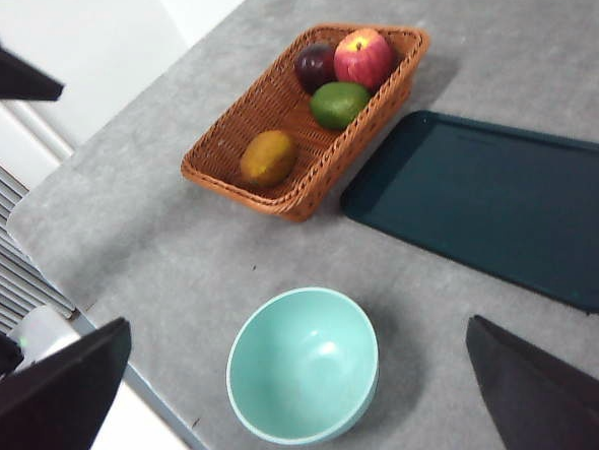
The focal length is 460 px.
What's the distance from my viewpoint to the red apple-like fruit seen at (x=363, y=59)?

51.6 centimetres

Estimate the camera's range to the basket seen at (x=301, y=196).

44.1 centimetres

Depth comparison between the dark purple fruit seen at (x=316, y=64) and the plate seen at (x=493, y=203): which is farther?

the dark purple fruit

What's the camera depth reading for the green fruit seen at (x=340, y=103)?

50.5 centimetres

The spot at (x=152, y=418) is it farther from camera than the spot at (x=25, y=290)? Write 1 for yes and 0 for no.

0

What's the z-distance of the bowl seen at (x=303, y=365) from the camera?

39.3 centimetres

